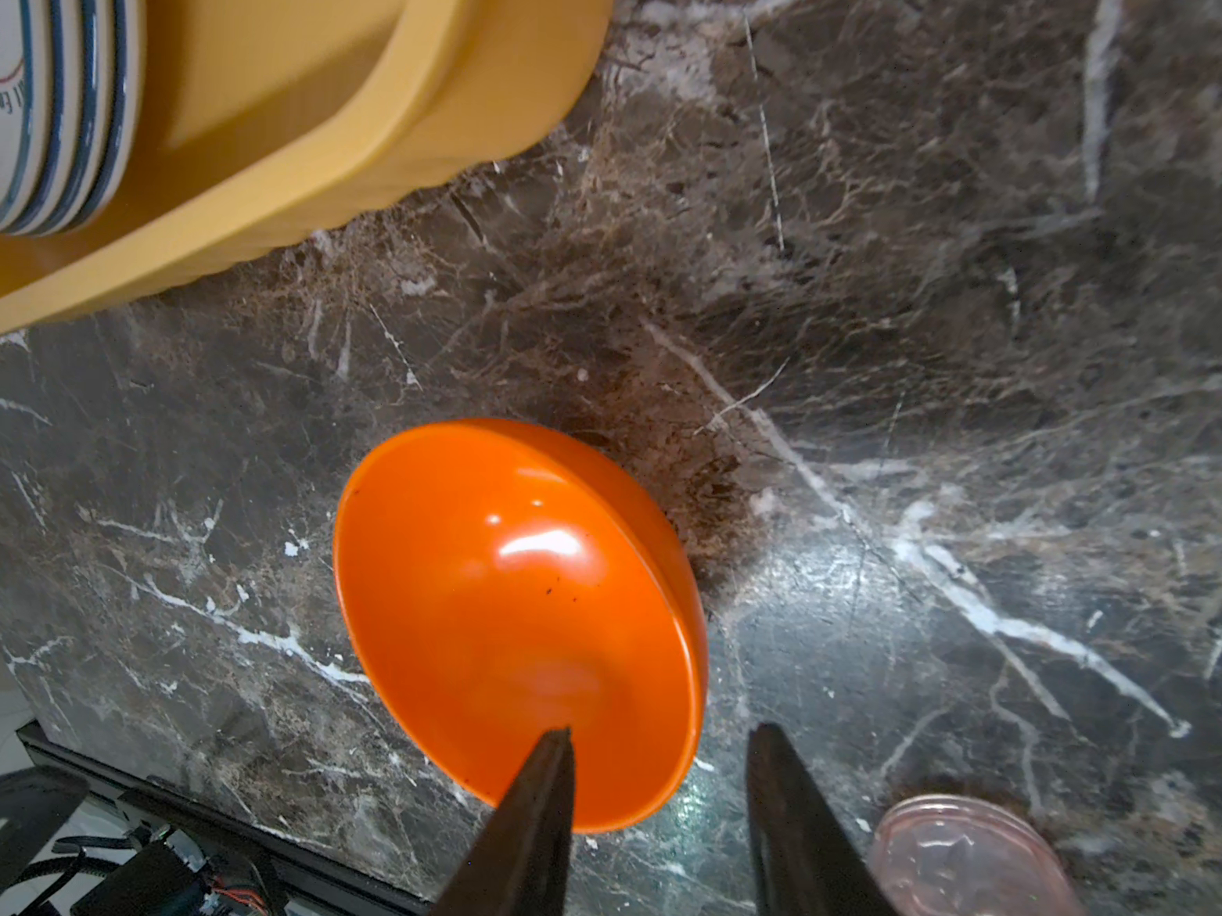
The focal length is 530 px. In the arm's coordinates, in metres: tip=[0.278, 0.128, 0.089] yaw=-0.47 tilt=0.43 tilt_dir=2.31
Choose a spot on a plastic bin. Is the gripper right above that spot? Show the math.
Plastic bin: at (398, 113)
Where the gripper would land: (700, 666)
Error right in the picture ≈ -0.045 m
Error up in the picture ≈ 0.099 m
Picture right, in the arm's axes = (cos(yaw), sin(yaw)) = (cos(-0.47), sin(-0.47)) = (0.892, -0.453)
Picture up, in the arm's axes = (-sin(yaw), cos(yaw)) = (0.453, 0.892)
Move = error right × picture right + error up × picture up = -0.045 × (0.892, -0.453) + 0.099 × (0.453, 0.892) = (0.005, 0.109) m
Target = tip + move = (0.278, 0.128) + (0.005, 0.109) = (0.283, 0.237) m
Length of the move = √(0.005² + 0.109²) = 0.109 m
Lined up (within 0.02 m)? 0.109 ≥ 0.02, so no
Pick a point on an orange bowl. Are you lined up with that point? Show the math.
Orange bowl: at (512, 609)
Where the gripper would land: (700, 666)
Error right in the picture ≈ -0.073 m
Error up in the picture ≈ -0.021 m (measured in the arm's xy plane; from this camera angle, the point appears above the landing spot)
Picture right, in the arm's axes = (cos(yaw), sin(yaw)) = (cos(-0.47), sin(-0.47)) = (0.892, -0.453)
Picture up, in the arm's axes = (-sin(yaw), cos(yaw)) = (0.453, 0.892)
Move = error right × picture right + error up × picture up = -0.073 × (0.892, -0.453) + (-0.021) × (0.453, 0.892) = (-0.075, 0.014) m
Target = tip + move = (0.278, 0.128) + (-0.075, 0.014) = (0.203, 0.142) m
Length of the move = √((-0.075)² + 0.014²) = 0.076 m
Lined up (within 0.02 m)? 0.076 ≥ 0.02, so no
